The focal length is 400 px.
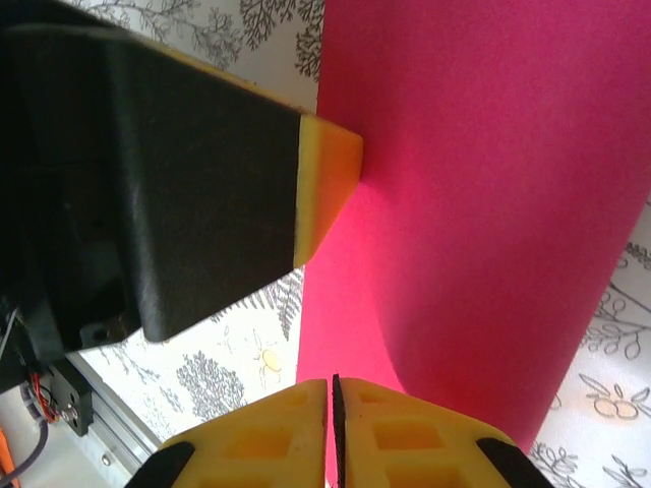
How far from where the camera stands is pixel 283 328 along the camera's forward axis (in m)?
0.16

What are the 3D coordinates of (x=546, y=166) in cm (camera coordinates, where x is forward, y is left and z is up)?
(8.8, -4.9, 1.7)

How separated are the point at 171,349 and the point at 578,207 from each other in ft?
0.67

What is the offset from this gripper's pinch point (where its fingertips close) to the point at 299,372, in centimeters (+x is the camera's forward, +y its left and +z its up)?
(6.8, 1.3, -1.7)

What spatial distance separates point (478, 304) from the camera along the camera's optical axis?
0.346 ft

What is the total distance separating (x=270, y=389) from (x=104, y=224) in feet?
0.41

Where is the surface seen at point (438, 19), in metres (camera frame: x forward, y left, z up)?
(0.093, -0.026, 0.053)

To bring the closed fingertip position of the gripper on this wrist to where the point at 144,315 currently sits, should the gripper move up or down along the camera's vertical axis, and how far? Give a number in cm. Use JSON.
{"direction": "up", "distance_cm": 2.1}

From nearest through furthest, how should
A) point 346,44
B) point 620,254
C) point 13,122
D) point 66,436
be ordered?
point 13,122 < point 620,254 < point 346,44 < point 66,436

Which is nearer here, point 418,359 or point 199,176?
point 199,176

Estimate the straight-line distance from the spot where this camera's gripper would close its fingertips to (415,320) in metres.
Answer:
0.04

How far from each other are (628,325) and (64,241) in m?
0.12

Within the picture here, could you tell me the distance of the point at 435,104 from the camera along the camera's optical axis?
0.10m

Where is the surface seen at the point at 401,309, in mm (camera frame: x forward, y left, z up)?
(121, -22, -20)

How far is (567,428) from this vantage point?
10.7 cm

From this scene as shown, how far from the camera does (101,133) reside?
0.216 ft

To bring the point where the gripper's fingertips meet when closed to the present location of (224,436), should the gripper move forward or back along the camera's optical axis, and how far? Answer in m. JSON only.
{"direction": "back", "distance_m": 0.029}

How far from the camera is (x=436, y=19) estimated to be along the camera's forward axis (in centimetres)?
9.3

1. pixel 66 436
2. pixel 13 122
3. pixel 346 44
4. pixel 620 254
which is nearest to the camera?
pixel 13 122

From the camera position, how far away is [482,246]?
0.10 metres

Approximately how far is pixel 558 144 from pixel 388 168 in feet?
0.14

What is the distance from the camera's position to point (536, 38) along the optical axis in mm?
83

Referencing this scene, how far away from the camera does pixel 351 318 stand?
136mm

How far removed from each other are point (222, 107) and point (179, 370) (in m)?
0.19

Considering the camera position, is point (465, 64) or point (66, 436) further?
point (66, 436)

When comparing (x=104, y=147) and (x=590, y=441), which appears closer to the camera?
(x=104, y=147)
